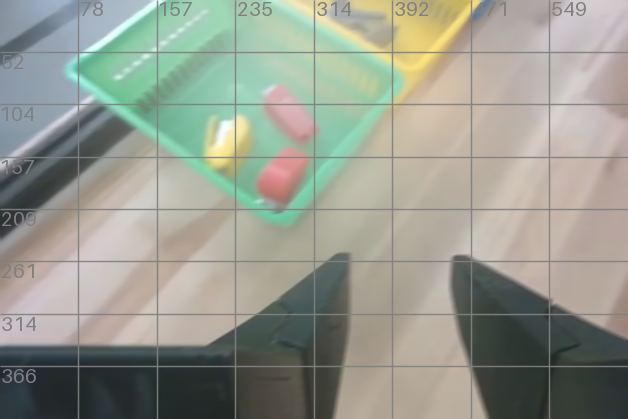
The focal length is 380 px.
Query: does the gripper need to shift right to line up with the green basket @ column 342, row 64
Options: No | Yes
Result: No
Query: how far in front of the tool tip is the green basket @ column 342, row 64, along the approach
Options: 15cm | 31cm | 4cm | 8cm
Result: 15cm
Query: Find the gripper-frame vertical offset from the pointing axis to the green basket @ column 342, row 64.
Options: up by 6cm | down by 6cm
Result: up by 6cm
